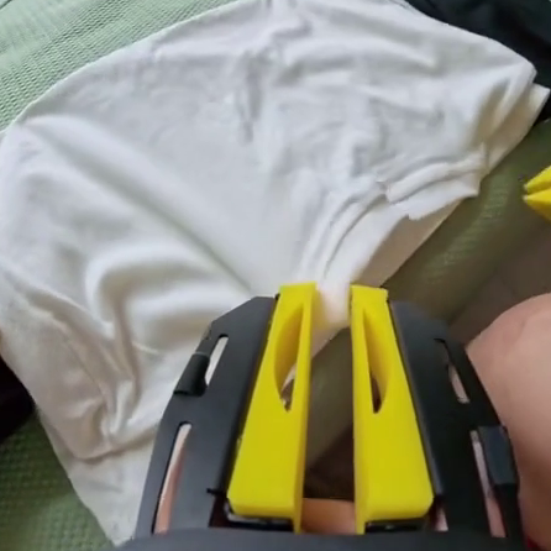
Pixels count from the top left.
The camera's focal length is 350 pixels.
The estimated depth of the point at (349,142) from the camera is 26.7 cm.
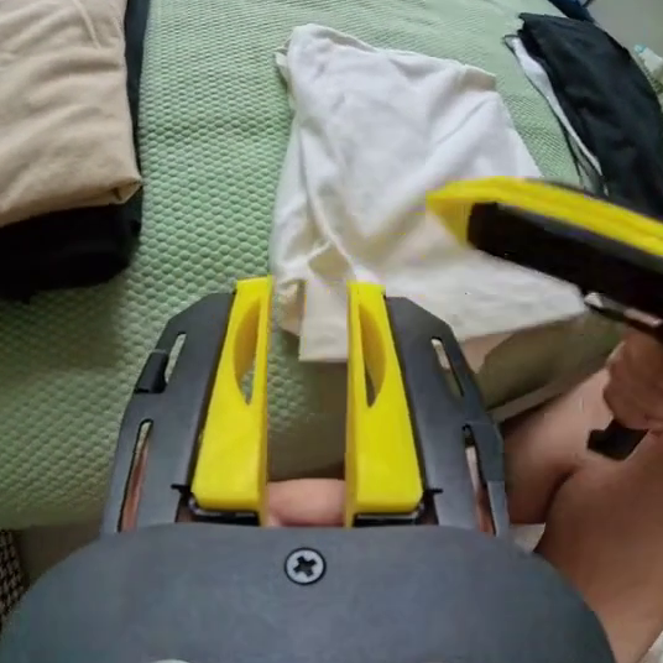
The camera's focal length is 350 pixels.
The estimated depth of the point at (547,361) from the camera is 31.7 cm.
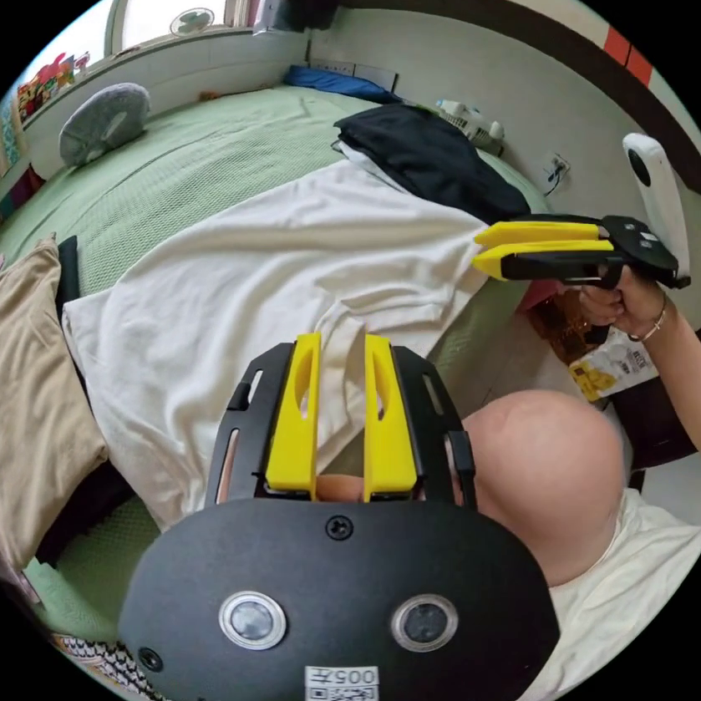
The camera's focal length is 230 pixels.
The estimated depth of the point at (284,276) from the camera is 25.3 cm.
